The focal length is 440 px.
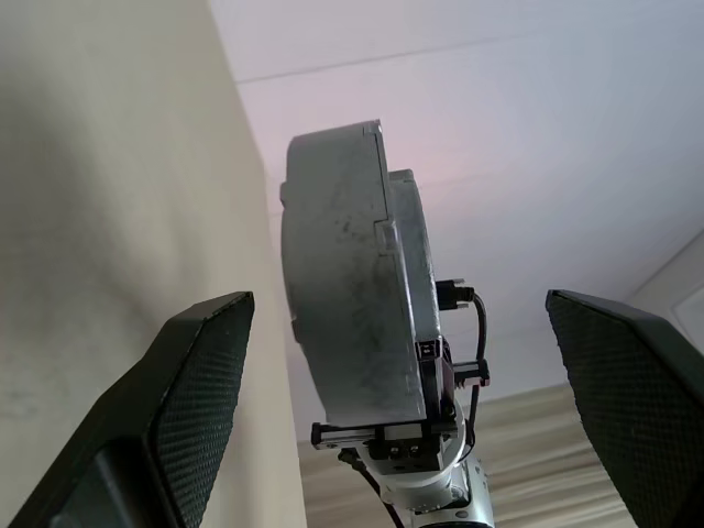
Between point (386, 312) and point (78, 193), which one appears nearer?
point (386, 312)

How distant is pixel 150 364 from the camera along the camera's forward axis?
6.7cm

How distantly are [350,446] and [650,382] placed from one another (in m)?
0.183

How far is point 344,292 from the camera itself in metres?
0.097

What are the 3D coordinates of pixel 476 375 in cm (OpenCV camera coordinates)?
(6.6, 5.7, 22.5)

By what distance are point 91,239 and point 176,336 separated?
5.53 inches

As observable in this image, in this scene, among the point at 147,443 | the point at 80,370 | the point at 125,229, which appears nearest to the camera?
the point at 147,443

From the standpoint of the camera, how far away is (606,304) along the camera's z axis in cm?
8.7

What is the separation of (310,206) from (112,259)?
14.0cm

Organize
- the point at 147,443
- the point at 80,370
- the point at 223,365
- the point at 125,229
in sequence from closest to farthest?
the point at 147,443
the point at 223,365
the point at 80,370
the point at 125,229

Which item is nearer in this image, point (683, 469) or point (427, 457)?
point (683, 469)

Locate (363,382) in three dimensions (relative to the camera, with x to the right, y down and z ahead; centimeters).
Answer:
(0.3, 2.8, 10.5)

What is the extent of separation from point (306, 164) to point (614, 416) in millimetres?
85

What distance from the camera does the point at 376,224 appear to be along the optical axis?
9.7 cm

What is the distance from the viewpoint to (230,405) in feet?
0.293

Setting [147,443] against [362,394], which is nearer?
[147,443]

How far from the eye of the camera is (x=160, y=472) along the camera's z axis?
6.0 cm

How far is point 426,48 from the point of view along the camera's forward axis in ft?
2.373

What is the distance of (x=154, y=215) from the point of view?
0.858ft

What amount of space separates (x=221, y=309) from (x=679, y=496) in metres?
0.083

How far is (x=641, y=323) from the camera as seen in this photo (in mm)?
74

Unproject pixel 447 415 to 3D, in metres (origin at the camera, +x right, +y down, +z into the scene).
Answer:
(0.046, 0.071, 0.207)

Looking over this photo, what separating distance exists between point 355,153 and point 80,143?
0.153 meters
